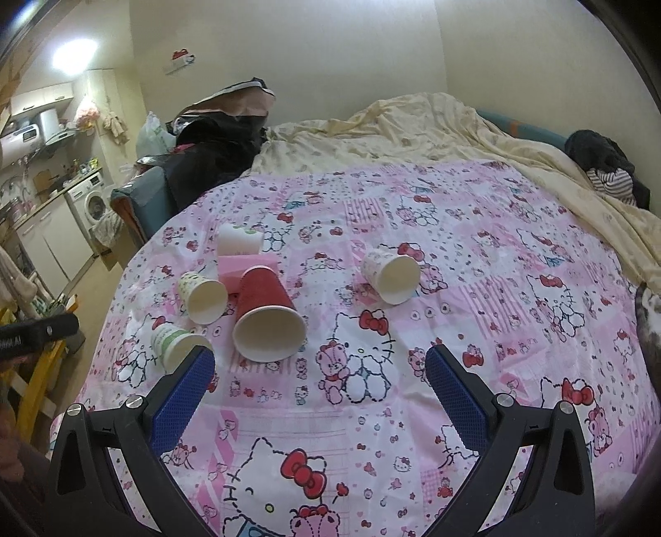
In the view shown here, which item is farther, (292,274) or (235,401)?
(292,274)

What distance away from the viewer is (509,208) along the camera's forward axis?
48.7 cm

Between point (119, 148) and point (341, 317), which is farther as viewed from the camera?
point (119, 148)

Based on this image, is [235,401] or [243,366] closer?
[235,401]

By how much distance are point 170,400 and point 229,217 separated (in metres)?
0.60

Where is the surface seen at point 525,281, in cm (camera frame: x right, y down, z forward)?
(32.7, 1.0, 30.8)

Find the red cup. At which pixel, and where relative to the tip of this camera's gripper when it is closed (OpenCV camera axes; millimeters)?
(267, 313), offset (-58, 6, 139)

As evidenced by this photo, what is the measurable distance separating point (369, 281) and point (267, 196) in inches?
19.26

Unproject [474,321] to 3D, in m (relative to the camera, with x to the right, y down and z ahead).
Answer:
(0.202, 0.061, 0.285)

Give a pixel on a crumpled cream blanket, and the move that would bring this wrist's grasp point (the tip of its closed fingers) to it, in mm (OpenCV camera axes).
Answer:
(412, 128), offset (485, -803, 984)

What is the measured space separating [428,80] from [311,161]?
109.7 centimetres

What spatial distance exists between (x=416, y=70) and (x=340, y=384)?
1779mm

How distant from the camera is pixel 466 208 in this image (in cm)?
50.0

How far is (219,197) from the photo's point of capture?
629mm

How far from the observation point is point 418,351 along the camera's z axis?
0.28m

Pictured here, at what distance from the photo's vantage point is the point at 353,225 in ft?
1.69

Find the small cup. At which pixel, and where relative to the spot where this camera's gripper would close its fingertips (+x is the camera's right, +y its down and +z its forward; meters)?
(390, 273), offset (0.090, -0.038, 0.191)

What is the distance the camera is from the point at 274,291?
0.30 m

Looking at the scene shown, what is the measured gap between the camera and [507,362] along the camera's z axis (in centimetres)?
22.9

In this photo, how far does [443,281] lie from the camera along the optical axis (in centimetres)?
35.0
